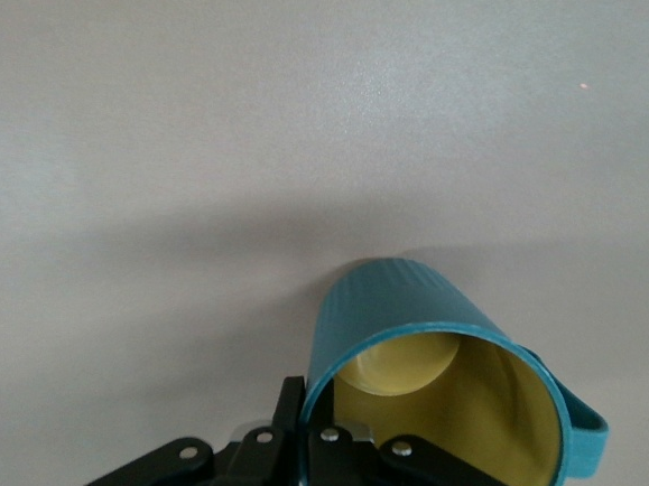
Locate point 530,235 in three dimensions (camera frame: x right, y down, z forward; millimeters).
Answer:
(104, -4, 215)

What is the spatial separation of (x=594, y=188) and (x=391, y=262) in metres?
0.11

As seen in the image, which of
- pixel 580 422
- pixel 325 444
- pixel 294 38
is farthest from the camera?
pixel 294 38

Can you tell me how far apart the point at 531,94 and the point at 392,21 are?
0.07m

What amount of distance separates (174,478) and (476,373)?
5.21 inches

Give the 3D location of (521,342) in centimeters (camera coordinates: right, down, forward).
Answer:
(10.4, 5.2, 22.5)

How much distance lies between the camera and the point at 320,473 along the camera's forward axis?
0.10 m

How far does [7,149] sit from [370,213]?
185 mm

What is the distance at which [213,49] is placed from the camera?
20.6 centimetres

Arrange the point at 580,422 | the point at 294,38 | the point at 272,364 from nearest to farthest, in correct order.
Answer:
the point at 580,422 → the point at 294,38 → the point at 272,364

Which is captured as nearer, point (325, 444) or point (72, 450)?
point (325, 444)

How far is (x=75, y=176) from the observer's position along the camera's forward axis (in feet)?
0.72

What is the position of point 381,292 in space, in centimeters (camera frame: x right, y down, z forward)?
(2.1, 1.9, 16.2)

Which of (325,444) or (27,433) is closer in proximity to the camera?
(325,444)

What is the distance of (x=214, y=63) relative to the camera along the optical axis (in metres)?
0.21

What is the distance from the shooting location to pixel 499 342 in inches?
4.69

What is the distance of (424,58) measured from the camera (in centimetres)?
20.2

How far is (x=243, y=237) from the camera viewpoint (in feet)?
0.73

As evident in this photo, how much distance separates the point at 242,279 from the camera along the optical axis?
0.23 meters

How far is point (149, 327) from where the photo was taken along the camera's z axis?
0.767ft

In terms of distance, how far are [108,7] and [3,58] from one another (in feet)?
0.19

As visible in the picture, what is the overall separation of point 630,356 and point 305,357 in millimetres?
173
